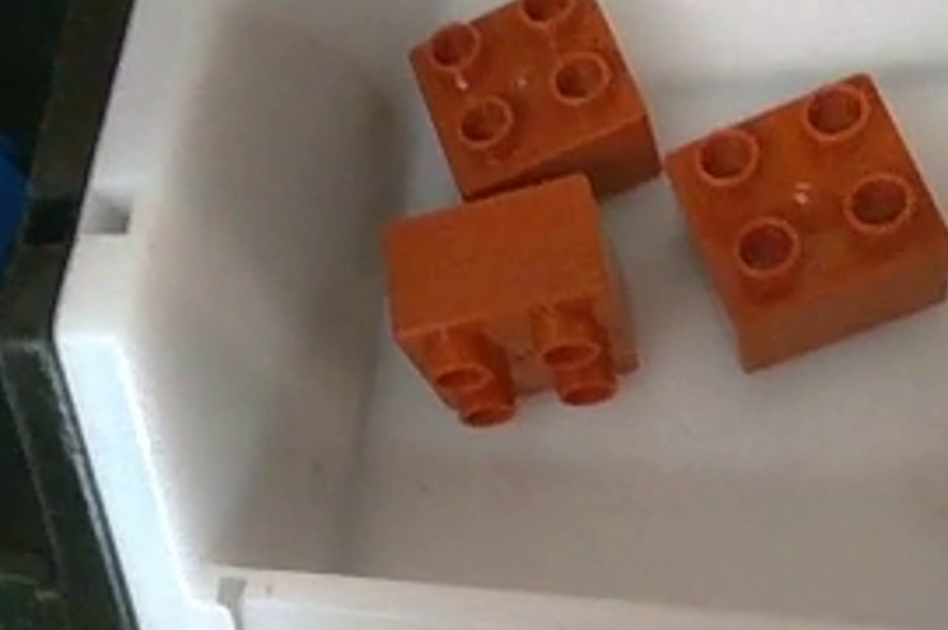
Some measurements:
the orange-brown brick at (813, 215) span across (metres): 0.030
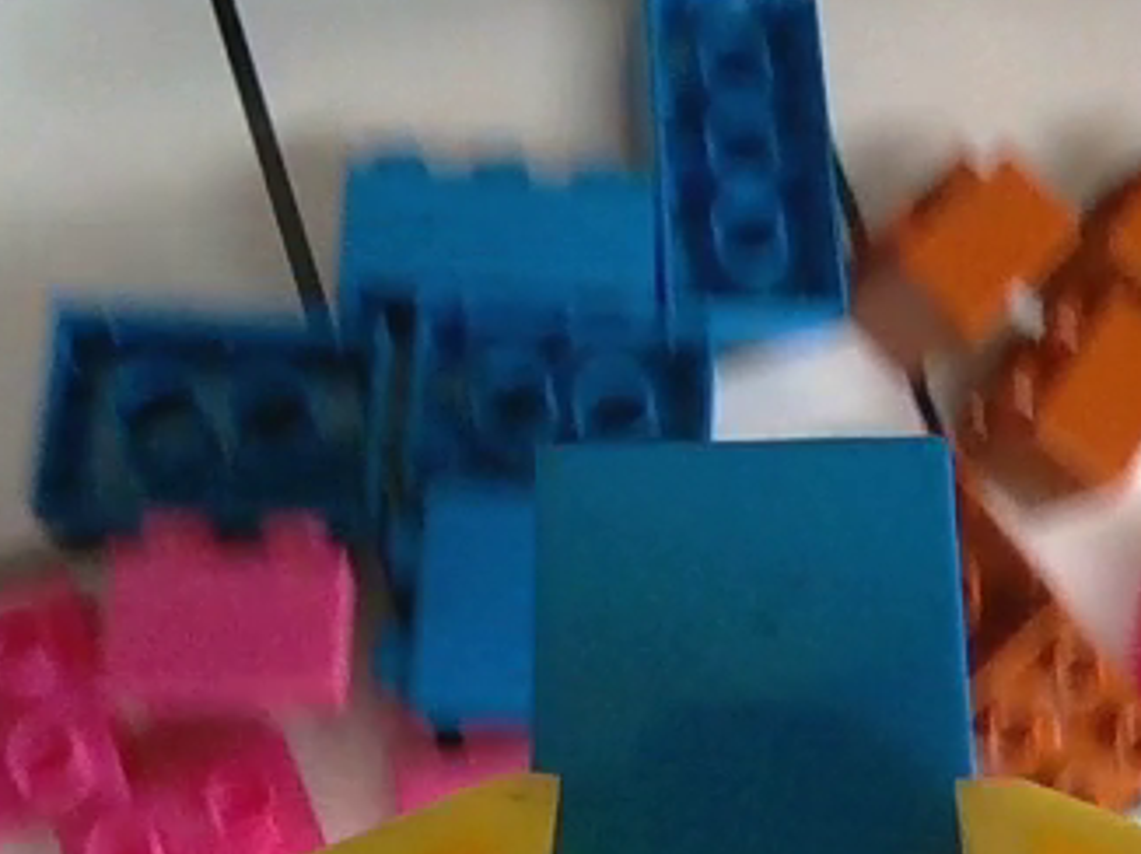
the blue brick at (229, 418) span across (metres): 0.030
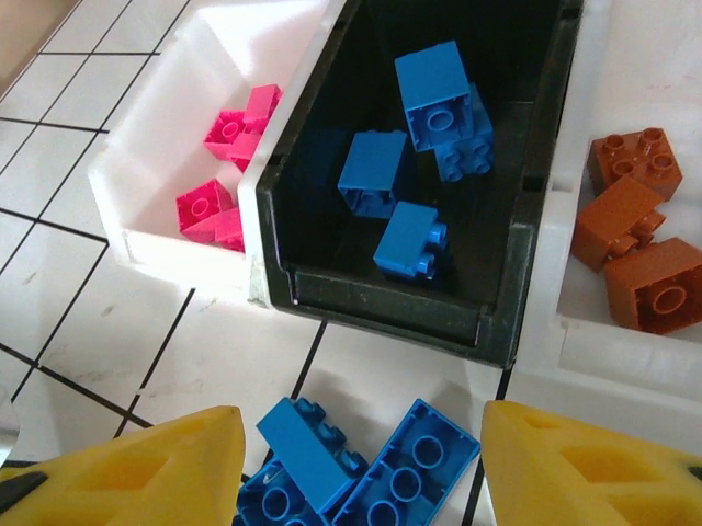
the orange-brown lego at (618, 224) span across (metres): 0.027
